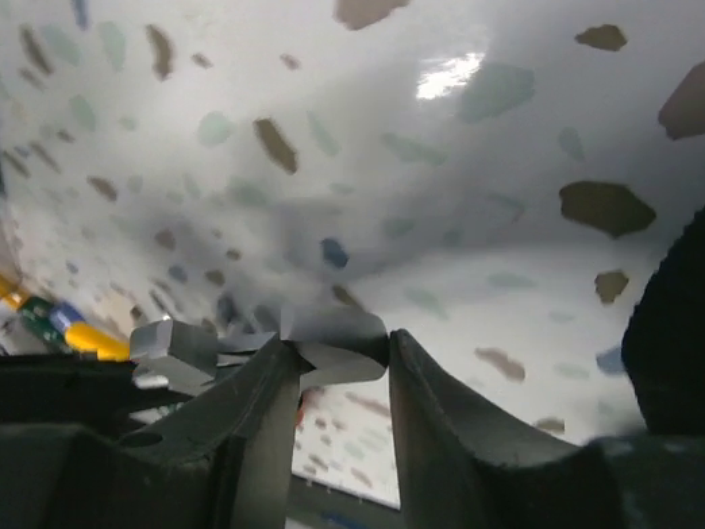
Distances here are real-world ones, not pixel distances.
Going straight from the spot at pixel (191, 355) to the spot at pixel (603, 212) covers 11.8 cm.
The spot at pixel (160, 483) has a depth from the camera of 4.5 cm.
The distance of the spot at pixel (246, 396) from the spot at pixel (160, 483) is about 4.7 cm.
